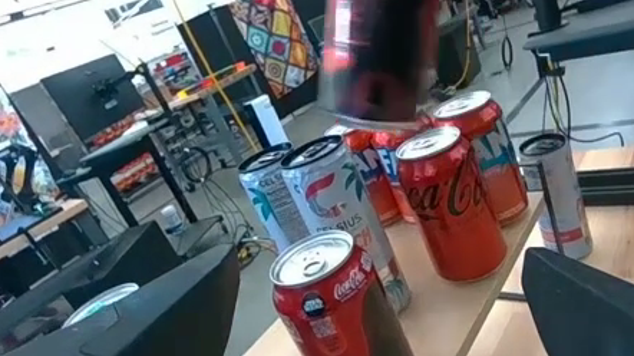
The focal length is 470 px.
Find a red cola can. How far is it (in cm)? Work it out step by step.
Location: (471, 111)
Opposite edges: (455, 96), (527, 205)
Apparent size = sqrt((527 - 455)^2 + (205 - 96)^2) = 131 px
Physical size: about 12.7 cm
Depth = focal length * physical size / apparent size = 470 * 12.7 / 131 = 45.6 cm
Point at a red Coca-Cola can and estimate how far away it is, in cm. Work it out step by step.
Location: (337, 315)
Opposite edges: (303, 353), (394, 313)
Apparent size = sqrt((394 - 303)^2 + (353 - 313)^2) = 99 px
Physical size: about 5.9 cm
Depth = focal length * physical size / apparent size = 470 * 5.9 / 99 = 28.0 cm
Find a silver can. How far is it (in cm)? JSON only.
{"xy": [544, 150], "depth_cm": 53.8}
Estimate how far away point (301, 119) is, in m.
5.559
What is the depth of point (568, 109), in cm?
122.3
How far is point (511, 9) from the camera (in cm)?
561.7
